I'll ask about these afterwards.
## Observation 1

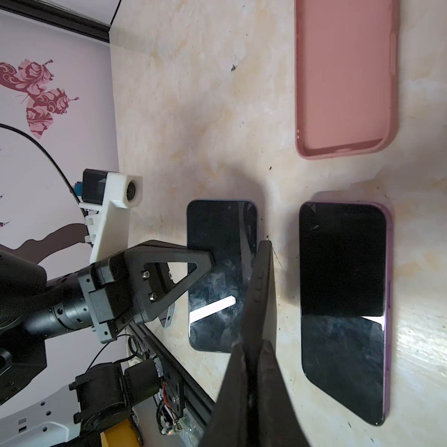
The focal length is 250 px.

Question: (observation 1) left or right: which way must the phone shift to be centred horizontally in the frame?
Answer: left

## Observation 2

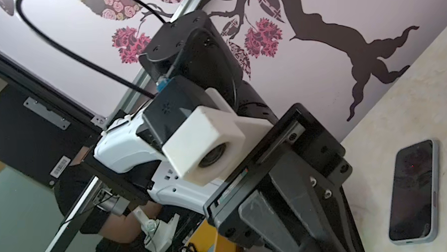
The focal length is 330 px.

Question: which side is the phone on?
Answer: right

